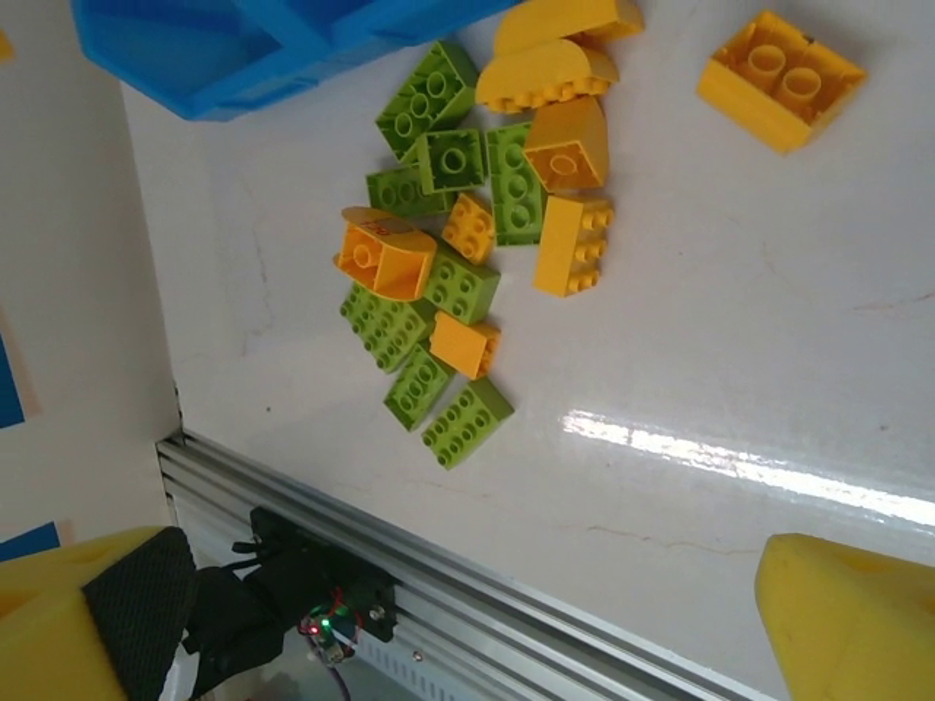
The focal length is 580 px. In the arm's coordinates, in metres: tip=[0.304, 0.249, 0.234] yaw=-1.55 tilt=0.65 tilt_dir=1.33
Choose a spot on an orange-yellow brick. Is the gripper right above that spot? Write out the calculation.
Orange-yellow brick: pixel (573, 247)
Where the gripper would land: (754, 308)
Gap right in the picture ≈ -0.079 m
Gap up in the picture ≈ 0.025 m
Picture right, in the arm's axes = (cos(yaw), sin(yaw)) = (cos(-1.55), sin(-1.55)) = (0.021, -1.000)
Picture up, in the arm's axes = (-sin(yaw), cos(yaw)) = (1.000, 0.021)
Move = gap right * picture right + gap up * picture up = -0.079 * (0.021, -1.000) + 0.025 * (1.000, 0.021) = (0.023, 0.080) m
Target = tip + move = (0.304, 0.249) + (0.023, 0.080) = (0.327, 0.329) m
Length of the move = sqrt(0.023^2 + 0.080^2) = 0.083 m
Lined up (within 0.02 m)? 0.083 >= 0.02, so no
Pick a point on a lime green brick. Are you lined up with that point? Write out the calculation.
Lime green brick: pixel (478, 409)
Where the gripper would land: (754, 308)
Gap right in the picture ≈ -0.144 m
Gap up in the picture ≈ -0.083 m
Picture right, in the arm's axes = (cos(yaw), sin(yaw)) = (cos(-1.55), sin(-1.55)) = (0.021, -1.000)
Picture up, in the arm's axes = (-sin(yaw), cos(yaw)) = (1.000, 0.021)
Move = gap right * picture right + gap up * picture up = -0.144 * (0.021, -1.000) + (-0.083) * (1.000, 0.021) = (-0.086, 0.142) m
Target = tip + move = (0.304, 0.249) + (-0.086, 0.142) = (0.218, 0.391) m
Length of the move = sqrt((-0.086)^2 + 0.142^2) = 0.166 m
Lined up (within 0.02 m)? 0.166 >= 0.02, so no
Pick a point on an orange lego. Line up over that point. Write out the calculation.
Orange lego: pixel (387, 256)
Where the gripper would land: (754, 308)
Gap right in the picture ≈ -0.176 m
Gap up in the picture ≈ 0.014 m
Picture right, in the arm's axes = (cos(yaw), sin(yaw)) = (cos(-1.55), sin(-1.55)) = (0.021, -1.000)
Picture up, in the arm's axes = (-sin(yaw), cos(yaw)) = (1.000, 0.021)
Move = gap right * picture right + gap up * picture up = -0.176 * (0.021, -1.000) + 0.014 * (1.000, 0.021) = (0.010, 0.176) m
Target = tip + move = (0.304, 0.249) + (0.010, 0.176) = (0.314, 0.425) m
Length of the move = sqrt(0.010^2 + 0.176^2) = 0.176 m
Lined up before the move (within 0.02 m)? 0.176 >= 0.02, so no
